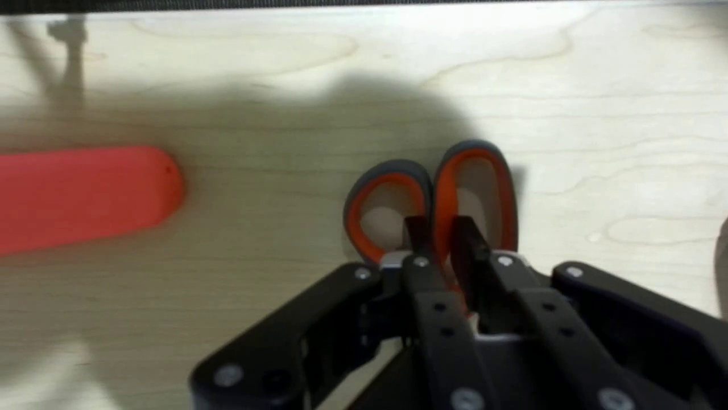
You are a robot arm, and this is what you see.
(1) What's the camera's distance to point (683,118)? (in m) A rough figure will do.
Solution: 0.17 metres.
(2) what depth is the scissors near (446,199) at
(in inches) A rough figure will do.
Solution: 7 inches.
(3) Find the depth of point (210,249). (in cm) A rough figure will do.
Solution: 20 centimetres.
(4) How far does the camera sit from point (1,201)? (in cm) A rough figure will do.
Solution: 17 centimetres.
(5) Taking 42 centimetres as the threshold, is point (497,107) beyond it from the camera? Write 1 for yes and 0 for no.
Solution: 0
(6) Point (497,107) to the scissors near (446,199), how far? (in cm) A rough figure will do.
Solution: 4 centimetres.
